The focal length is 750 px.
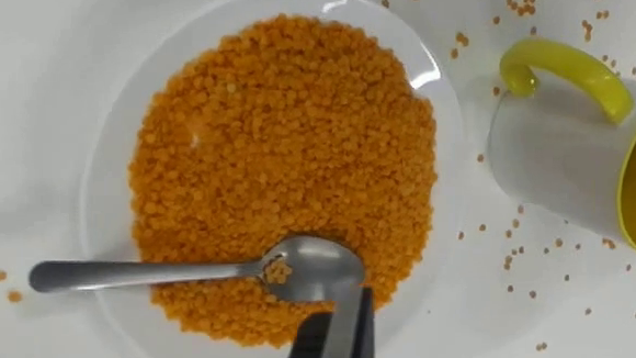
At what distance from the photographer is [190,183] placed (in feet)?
1.07

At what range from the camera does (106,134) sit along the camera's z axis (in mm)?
309

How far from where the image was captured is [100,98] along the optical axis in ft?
1.02

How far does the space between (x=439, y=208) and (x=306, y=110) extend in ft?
0.31

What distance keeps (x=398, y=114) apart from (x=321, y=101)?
0.04 metres

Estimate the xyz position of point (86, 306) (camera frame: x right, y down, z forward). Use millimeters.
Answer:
(-95, 54, 327)

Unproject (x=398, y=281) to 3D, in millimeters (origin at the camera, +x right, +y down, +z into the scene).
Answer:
(42, 53, 386)

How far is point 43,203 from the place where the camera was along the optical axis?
1.017 feet

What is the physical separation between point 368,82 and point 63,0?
126 mm

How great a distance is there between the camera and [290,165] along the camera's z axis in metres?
0.34

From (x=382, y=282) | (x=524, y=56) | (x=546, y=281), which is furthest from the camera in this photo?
(x=546, y=281)

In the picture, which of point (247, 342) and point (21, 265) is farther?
point (247, 342)

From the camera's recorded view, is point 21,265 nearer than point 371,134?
Yes

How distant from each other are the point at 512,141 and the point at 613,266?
0.15 metres

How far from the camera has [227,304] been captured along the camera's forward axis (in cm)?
34.6

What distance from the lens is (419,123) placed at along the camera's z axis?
0.36 meters

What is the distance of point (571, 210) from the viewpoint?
36.0 centimetres

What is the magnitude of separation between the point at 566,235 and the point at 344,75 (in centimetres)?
20.4

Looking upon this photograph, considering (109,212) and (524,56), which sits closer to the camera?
(109,212)

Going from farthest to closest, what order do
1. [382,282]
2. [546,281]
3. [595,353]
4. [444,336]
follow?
[595,353]
[546,281]
[444,336]
[382,282]

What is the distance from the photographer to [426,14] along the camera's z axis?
14.49 inches

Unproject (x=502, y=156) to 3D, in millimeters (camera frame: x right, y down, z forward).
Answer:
(100, -12, 397)

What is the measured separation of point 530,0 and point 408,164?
11.9cm
